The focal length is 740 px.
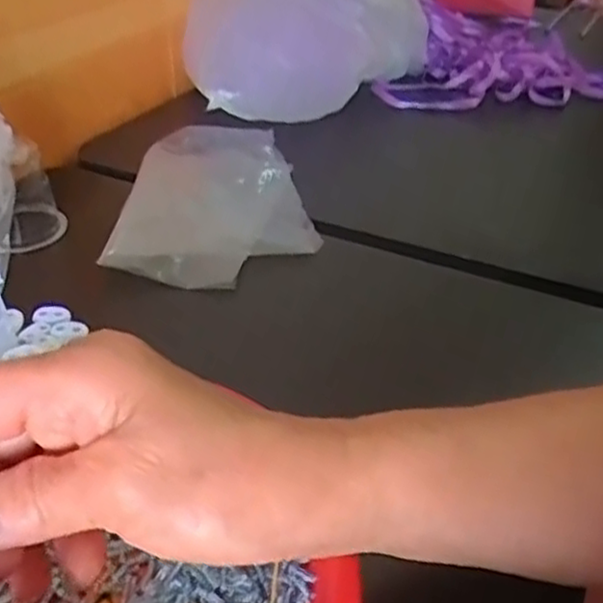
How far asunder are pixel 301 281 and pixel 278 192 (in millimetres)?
74

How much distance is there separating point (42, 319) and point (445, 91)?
544 mm

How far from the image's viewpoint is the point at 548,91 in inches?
31.47

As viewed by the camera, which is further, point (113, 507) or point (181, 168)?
point (181, 168)

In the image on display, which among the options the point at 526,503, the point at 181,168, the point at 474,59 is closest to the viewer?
the point at 526,503

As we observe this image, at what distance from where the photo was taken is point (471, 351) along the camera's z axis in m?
0.565

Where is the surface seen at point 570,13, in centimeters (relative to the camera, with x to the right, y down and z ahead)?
(42.0, -44.8, 115.7)

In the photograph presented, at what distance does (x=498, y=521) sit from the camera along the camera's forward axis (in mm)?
265

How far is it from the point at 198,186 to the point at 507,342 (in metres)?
0.267

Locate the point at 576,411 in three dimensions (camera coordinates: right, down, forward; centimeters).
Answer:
(11.5, 4.6, 31.0)

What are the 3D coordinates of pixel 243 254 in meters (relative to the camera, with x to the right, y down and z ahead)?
(-0.041, -0.033, 0.527)

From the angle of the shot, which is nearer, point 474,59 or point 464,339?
point 464,339

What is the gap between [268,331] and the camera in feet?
1.948

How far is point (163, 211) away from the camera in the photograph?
56.2cm

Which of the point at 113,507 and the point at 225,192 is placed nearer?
the point at 113,507

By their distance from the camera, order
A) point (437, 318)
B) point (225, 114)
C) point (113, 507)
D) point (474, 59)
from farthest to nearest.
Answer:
point (474, 59)
point (225, 114)
point (437, 318)
point (113, 507)

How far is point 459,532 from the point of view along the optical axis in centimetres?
26.4

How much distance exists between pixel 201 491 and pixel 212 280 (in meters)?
0.298

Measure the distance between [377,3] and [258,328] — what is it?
34.2cm

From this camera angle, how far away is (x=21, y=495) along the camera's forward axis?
21.8cm

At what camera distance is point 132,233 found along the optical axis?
53.7 centimetres

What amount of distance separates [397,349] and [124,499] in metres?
0.400

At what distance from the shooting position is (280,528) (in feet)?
0.729
